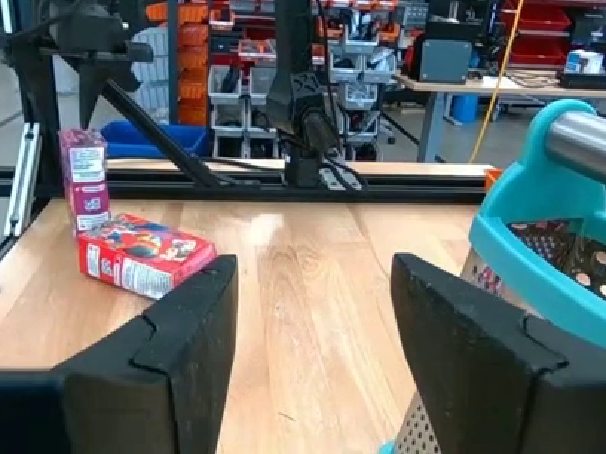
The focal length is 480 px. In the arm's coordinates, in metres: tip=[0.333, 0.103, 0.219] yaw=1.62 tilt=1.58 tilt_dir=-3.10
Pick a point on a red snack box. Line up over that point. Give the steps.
Red snack box: pixel (140, 255)
Going straight down, the gripper lands: below the picture
Gap right in the picture ≈ -0.131 m
Gap up in the picture ≈ 0.326 m
Picture right, in the arm's axes = (cos(yaw), sin(yaw)) = (cos(1.62), sin(1.62)) = (-0.049, 0.999)
Picture up, in the arm's axes = (-sin(yaw), cos(yaw)) = (-0.999, -0.049)
Move = gap right × picture right + gap up × picture up = -0.131 × (-0.049, 0.999) + 0.326 × (-0.999, -0.049) = (-0.319, -0.147) m
New position = tip + move = (0.333, 0.103) + (-0.319, -0.147) = (0.014, -0.044) m
Distance to move = √((-0.319)² + (-0.147)²) = 0.351 m
Lined up already (within 0.02 m)? 0.351 ≥ 0.02, so no
